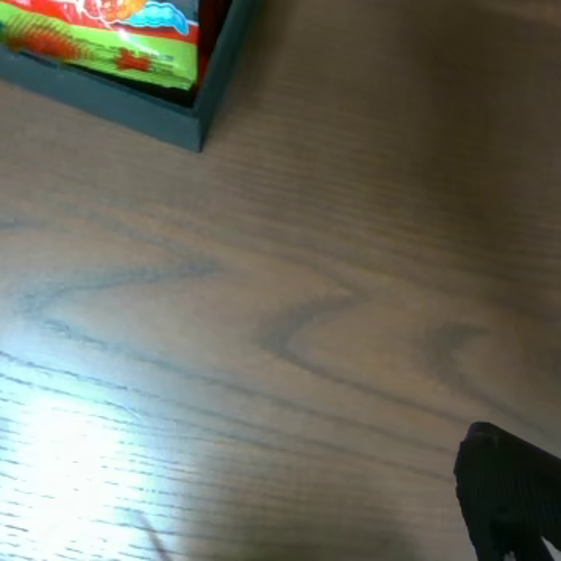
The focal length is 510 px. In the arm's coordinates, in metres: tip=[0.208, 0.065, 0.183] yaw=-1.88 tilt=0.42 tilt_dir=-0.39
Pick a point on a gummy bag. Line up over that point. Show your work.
Gummy bag: pixel (142, 31)
Spot straight below the gripper: (197, 336)
Error right in the image ~ -0.025 m
Error up in the image ~ 0.134 m
Image right, in the arm's axes = (cos(yaw), sin(yaw)) = (cos(-1.88), sin(-1.88)) = (-0.304, -0.953)
Image up, in the arm's axes = (-sin(yaw), cos(yaw)) = (0.953, -0.304)
Move = error right * image right + error up * image up = -0.025 * (-0.304, -0.953) + 0.134 * (0.953, -0.304) = (0.135, -0.017) m
Target = tip + move = (0.208, 0.065) + (0.135, -0.017) = (0.343, 0.048) m
Distance to move = sqrt(0.135**2 + (-0.017)**2) = 0.136 m
Lined up before moving (within 0.02 m)? 0.136 >= 0.02, so no
